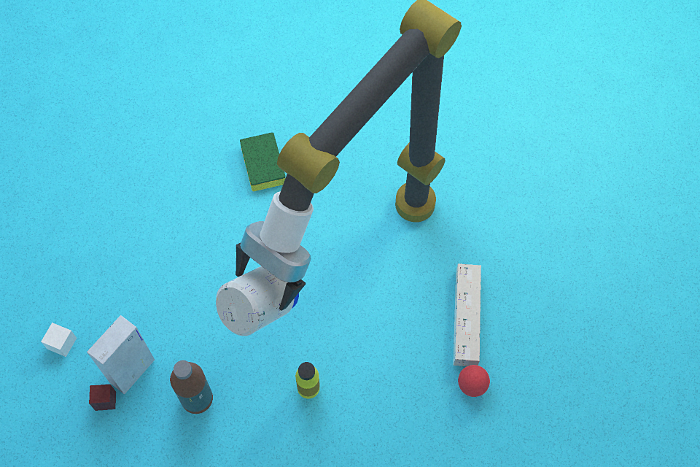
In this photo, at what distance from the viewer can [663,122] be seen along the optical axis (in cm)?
201.9

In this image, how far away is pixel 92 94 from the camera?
204.4 centimetres

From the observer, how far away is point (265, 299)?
57.04 inches

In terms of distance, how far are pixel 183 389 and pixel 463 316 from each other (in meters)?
0.541

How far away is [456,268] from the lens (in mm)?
1845

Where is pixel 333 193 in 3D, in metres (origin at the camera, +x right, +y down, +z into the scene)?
(-0.034, -0.082, 1.938)

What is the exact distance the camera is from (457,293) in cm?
180.2

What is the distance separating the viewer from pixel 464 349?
1.752 m

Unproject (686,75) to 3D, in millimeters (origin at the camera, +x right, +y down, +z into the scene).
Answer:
(746, -350, 2075)

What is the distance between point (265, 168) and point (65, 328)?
505 mm

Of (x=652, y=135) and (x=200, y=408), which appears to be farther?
(x=652, y=135)

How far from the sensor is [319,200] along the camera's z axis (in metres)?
1.931

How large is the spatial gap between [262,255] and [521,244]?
666 millimetres

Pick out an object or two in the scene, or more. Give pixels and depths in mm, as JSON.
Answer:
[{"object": "bottle", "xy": [308, 380], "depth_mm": 1667}]

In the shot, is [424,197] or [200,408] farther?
[424,197]

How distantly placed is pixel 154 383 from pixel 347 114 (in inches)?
27.92

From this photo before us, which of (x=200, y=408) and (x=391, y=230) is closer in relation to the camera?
(x=200, y=408)

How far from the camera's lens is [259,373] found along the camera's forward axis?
1766 mm
